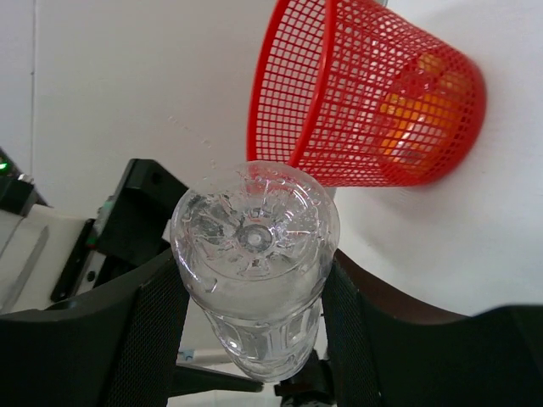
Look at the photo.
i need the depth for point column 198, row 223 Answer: 123 mm.
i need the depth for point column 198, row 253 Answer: 116 mm.
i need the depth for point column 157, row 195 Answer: 203 mm.
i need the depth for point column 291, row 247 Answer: 116 mm.
